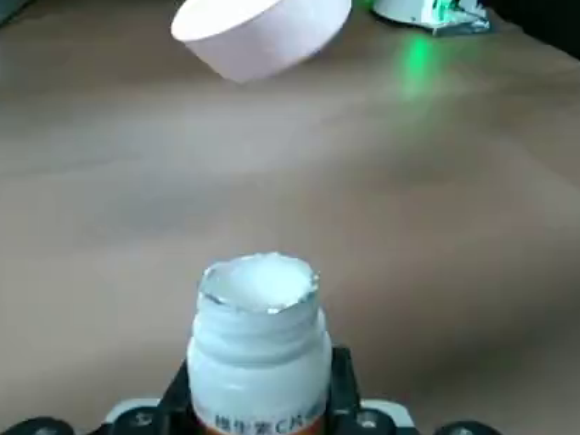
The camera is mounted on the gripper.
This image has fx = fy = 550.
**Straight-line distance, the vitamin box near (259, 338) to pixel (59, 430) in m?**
Best guess: 0.043 m.

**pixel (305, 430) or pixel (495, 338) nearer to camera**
Pixel (305, 430).

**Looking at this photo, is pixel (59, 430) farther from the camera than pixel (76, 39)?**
Nope

